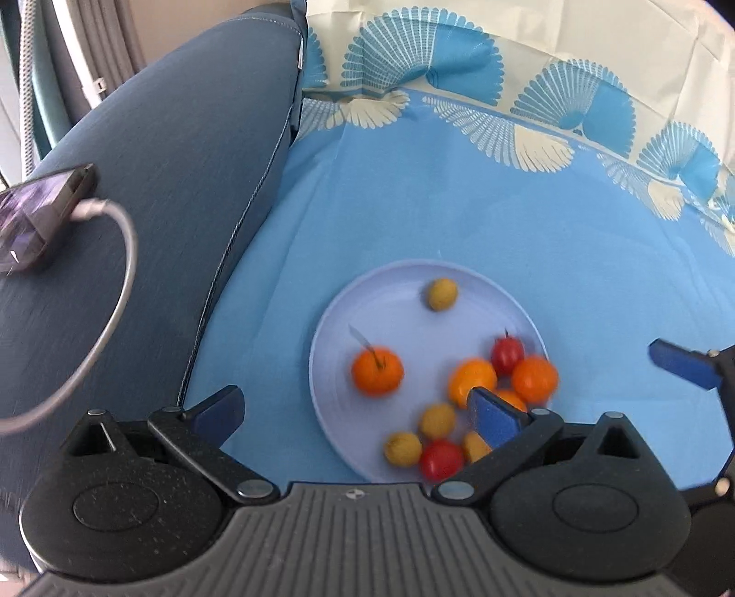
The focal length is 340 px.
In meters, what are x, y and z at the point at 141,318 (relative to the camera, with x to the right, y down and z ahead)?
(-0.125, 0.006, 0.169)

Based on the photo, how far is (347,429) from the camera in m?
0.228

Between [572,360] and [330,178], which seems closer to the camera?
[572,360]

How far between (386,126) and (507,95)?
217mm

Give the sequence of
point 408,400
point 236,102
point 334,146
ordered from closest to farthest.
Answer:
1. point 408,400
2. point 236,102
3. point 334,146

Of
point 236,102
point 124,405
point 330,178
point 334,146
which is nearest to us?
point 124,405

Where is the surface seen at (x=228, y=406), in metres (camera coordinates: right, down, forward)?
(-0.050, 0.038, 0.120)

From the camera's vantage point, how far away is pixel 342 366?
251mm

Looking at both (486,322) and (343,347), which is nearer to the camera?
(343,347)

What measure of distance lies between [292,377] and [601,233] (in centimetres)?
41.1

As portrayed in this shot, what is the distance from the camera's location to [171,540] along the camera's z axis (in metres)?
0.040

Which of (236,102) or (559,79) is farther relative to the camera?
(559,79)

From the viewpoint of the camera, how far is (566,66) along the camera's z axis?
1.192 feet

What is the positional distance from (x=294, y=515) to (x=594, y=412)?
0.304 m

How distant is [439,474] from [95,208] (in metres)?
0.257

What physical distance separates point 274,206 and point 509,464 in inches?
12.25

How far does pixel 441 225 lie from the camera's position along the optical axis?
0.343 meters

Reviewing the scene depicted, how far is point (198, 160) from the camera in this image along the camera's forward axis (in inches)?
8.82

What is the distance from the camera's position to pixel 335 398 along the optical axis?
0.239 metres

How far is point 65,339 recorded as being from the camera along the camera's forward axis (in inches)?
4.77

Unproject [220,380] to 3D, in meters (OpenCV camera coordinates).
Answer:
(-0.096, 0.051, 0.221)

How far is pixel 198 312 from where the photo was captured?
232mm

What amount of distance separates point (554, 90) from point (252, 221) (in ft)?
1.656
